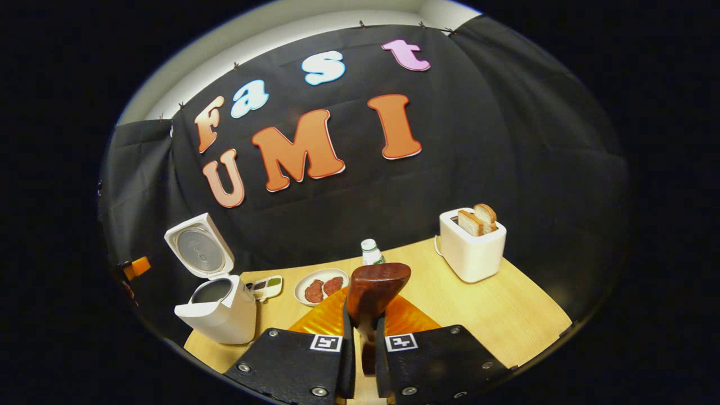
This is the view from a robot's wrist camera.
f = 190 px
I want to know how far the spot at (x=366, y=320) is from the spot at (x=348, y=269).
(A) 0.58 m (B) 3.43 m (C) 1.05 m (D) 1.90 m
(A) 0.58 m

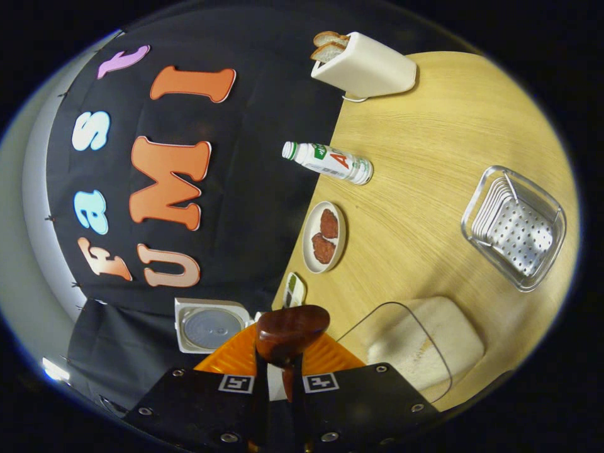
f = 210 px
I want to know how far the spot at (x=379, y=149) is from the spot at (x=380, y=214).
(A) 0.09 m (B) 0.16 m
(B) 0.16 m

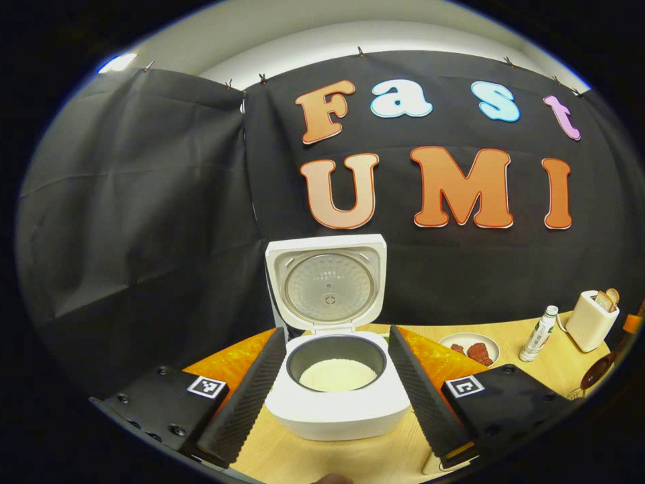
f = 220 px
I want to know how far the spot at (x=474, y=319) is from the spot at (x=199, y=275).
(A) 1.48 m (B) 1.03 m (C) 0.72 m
(B) 1.03 m

